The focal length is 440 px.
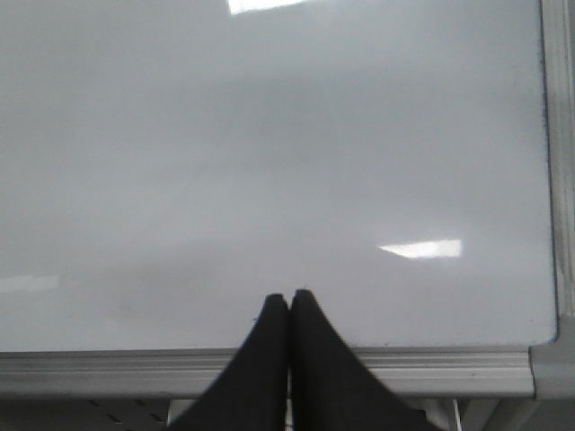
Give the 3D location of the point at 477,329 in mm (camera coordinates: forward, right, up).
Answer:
(175, 73, -49)

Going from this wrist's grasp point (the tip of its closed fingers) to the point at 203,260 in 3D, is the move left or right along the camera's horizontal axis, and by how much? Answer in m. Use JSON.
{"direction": "left", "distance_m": 0.038}

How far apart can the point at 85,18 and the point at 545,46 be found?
187mm

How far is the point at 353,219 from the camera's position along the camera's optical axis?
0.181 meters

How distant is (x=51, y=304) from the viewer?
0.197 m

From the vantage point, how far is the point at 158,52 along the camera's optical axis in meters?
0.188

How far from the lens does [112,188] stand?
0.193m

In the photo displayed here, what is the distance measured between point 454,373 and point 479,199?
0.225 ft

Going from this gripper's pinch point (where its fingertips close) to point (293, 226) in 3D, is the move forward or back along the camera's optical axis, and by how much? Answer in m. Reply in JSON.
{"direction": "forward", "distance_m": 0.067}

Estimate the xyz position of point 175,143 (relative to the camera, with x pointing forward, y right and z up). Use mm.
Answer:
(189, -50, 27)

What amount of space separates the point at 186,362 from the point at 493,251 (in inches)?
5.26

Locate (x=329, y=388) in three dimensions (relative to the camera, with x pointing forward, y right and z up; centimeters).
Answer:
(7.2, 0.6, -3.0)

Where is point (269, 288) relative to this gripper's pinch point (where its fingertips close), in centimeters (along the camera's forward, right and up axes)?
(6.8, -1.0, -0.3)

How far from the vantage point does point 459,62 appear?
175 mm

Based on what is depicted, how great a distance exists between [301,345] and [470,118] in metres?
0.128

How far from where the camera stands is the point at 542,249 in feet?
0.564

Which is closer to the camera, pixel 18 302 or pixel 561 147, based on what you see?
pixel 561 147

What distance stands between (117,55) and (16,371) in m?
0.145

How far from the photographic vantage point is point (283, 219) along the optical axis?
185 mm

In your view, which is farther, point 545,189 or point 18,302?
point 18,302

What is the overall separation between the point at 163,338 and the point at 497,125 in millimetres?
163

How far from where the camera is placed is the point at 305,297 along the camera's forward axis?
111 millimetres

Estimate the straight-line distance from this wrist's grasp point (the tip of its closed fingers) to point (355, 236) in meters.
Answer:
0.072

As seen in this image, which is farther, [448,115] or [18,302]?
[18,302]

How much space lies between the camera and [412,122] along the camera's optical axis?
17.8cm
